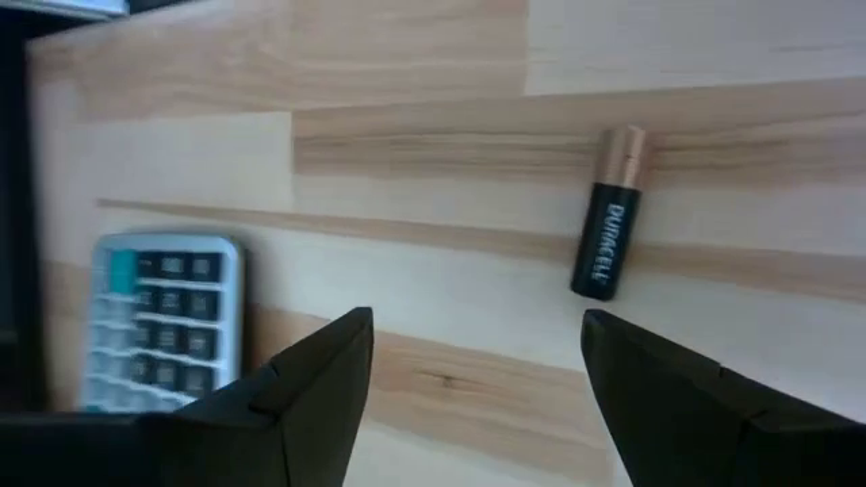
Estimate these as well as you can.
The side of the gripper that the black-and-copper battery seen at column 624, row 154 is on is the right.
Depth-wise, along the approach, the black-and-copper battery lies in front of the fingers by 2.2 centimetres.
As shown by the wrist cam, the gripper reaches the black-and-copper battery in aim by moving up.
